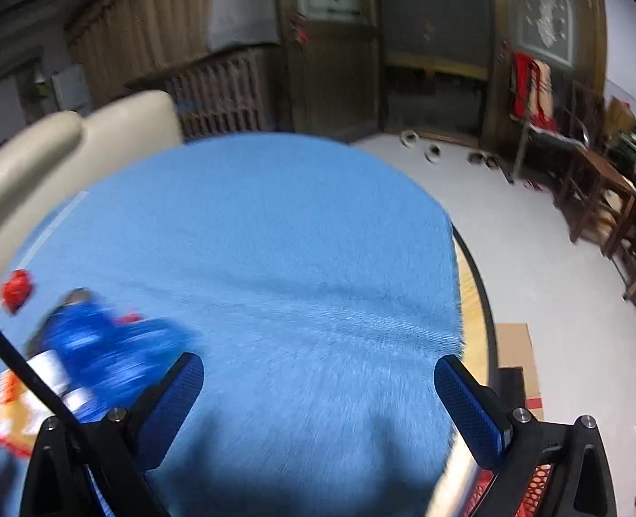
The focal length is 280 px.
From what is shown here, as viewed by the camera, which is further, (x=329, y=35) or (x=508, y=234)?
(x=329, y=35)

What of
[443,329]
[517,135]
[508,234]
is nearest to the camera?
[443,329]

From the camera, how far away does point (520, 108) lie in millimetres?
1428

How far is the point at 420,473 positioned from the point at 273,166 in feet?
1.38

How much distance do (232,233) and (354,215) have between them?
134mm

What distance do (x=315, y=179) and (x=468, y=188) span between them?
156.5cm

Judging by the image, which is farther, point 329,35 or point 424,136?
point 424,136

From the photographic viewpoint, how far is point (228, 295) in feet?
0.74

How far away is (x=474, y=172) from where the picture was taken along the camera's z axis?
1.71m

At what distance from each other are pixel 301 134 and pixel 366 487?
6.294 feet

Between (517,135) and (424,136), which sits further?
(424,136)

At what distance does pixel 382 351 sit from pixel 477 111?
275.0cm

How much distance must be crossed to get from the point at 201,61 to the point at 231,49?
10.97 inches

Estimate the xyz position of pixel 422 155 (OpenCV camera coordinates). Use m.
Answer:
(0.803, -0.803, 1.935)

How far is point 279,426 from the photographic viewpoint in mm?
146

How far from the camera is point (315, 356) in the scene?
0.18 meters

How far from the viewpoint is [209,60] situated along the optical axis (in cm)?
152.2

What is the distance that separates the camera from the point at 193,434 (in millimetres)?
140

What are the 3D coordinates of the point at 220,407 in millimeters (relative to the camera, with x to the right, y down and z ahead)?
(-64, 97, 156)

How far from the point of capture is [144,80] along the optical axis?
167.1 centimetres

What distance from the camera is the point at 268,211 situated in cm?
31.8

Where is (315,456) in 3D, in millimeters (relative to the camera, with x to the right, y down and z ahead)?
(-1, 113, 131)

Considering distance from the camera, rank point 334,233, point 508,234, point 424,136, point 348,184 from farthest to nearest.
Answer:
point 424,136, point 508,234, point 348,184, point 334,233
